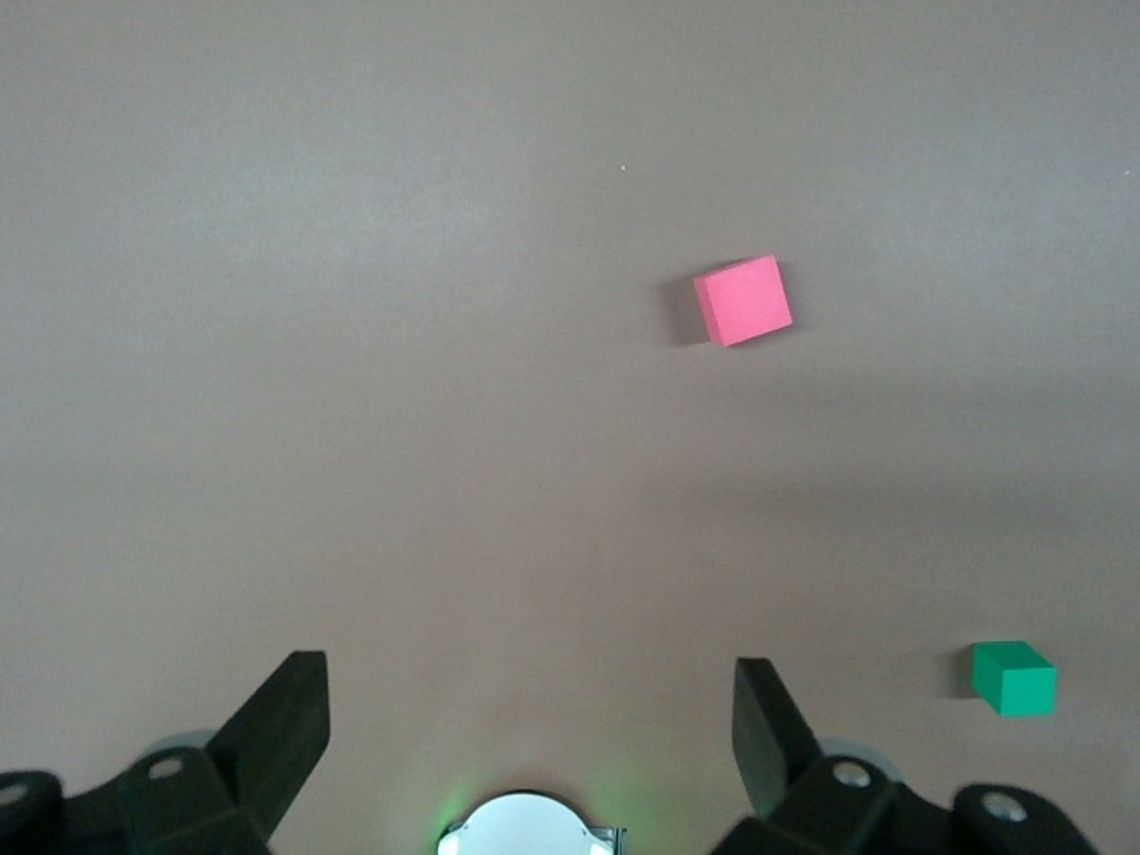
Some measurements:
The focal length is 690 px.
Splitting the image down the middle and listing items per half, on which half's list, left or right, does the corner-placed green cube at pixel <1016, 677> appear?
right
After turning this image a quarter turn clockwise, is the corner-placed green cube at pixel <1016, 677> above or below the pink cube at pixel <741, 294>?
below
